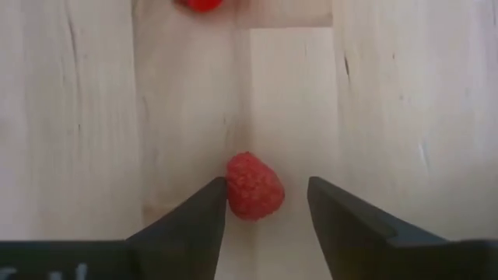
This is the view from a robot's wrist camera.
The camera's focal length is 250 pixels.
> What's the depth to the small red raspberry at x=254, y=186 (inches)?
3.9 inches
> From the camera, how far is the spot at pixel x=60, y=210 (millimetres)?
110 millimetres
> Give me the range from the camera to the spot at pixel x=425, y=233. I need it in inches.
2.4 inches
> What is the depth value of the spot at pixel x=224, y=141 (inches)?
4.6 inches
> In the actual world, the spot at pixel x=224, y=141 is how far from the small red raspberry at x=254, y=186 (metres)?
0.028 metres
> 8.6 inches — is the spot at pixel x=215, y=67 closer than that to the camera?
Yes
